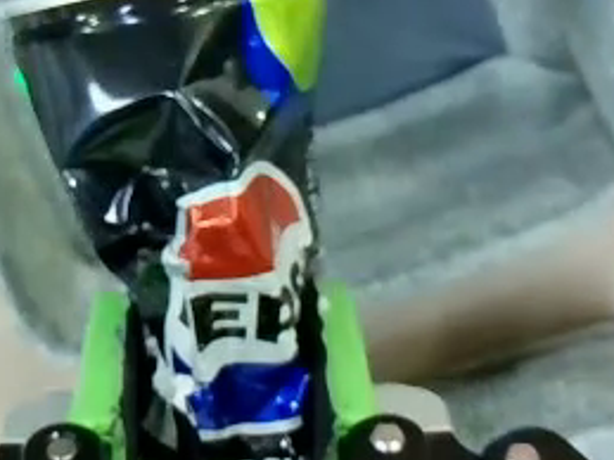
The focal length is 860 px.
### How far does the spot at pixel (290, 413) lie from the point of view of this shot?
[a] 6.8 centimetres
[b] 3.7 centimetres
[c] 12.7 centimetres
[c]

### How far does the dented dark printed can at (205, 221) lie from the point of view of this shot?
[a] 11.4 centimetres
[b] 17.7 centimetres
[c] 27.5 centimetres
[a]

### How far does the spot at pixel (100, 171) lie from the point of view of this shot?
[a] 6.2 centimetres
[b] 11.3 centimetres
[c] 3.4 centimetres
[b]

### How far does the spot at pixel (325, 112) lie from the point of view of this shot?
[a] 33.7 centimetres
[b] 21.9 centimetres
[a]

